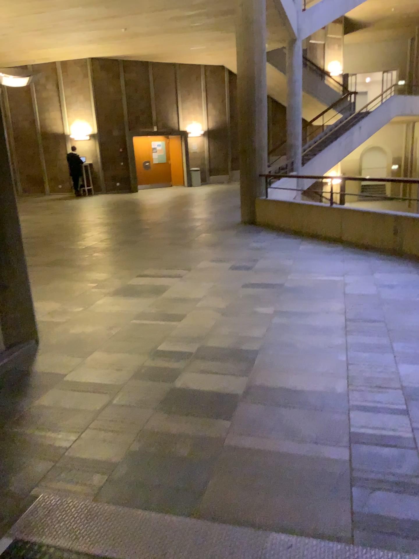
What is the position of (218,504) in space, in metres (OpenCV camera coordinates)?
(0.04, 0.95, 1.91)

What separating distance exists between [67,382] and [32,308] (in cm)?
174

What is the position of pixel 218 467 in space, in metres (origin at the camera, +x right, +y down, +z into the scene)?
(0.04, 0.89, 2.13)

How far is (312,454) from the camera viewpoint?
220 centimetres

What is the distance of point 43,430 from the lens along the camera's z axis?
248cm

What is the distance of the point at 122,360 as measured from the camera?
329 centimetres

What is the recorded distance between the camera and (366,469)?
209 cm

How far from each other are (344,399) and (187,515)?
121cm

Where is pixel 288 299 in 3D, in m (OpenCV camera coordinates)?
(0.76, 0.25, 4.41)

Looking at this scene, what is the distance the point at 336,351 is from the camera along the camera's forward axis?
129 inches

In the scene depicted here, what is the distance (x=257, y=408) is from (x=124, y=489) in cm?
89

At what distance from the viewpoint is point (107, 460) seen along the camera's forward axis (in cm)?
220

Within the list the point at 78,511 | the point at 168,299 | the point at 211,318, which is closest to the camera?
the point at 78,511

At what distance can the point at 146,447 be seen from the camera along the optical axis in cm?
229

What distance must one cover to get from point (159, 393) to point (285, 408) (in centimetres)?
77

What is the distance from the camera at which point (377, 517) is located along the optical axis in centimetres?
180

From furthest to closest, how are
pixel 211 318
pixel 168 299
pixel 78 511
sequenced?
1. pixel 168 299
2. pixel 211 318
3. pixel 78 511

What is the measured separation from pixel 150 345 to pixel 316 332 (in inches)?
51.0

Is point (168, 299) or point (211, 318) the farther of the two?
point (168, 299)

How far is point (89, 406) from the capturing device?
269 centimetres

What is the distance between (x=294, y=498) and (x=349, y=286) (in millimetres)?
3064
